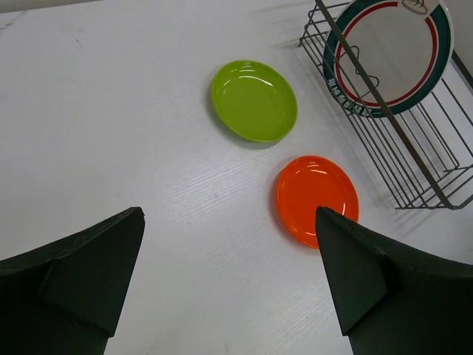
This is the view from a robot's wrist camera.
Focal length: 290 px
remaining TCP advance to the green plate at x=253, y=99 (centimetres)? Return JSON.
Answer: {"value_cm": 32.7}
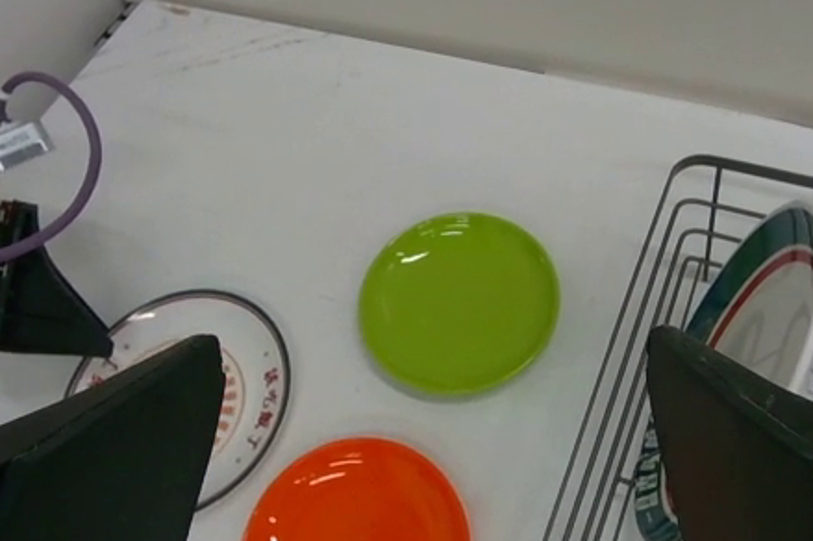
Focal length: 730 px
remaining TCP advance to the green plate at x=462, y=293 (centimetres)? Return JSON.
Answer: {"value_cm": 25.2}
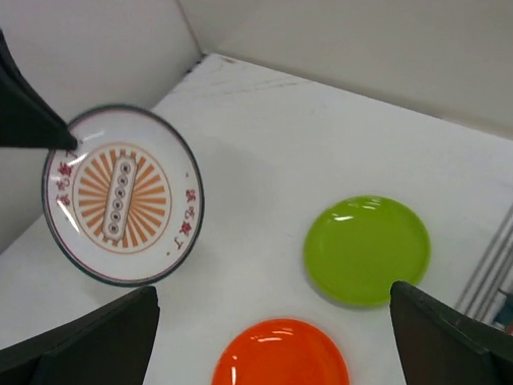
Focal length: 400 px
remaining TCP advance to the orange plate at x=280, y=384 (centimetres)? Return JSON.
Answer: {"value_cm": 7.8}
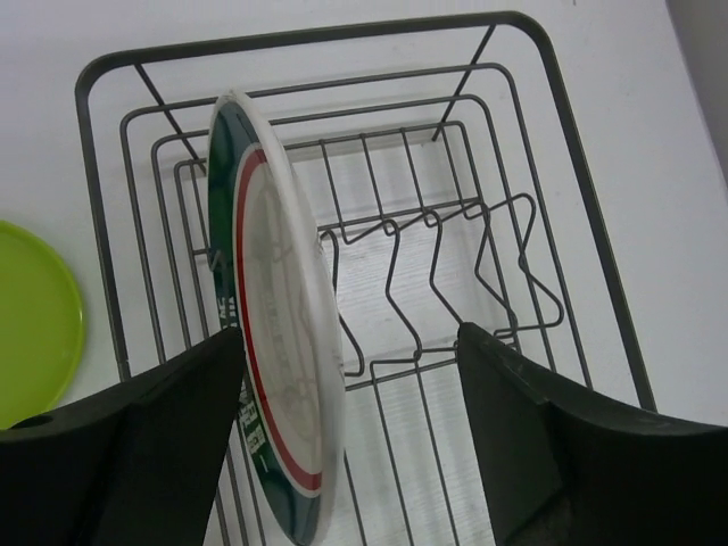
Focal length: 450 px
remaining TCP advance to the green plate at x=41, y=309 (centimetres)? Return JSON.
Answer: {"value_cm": 8.8}
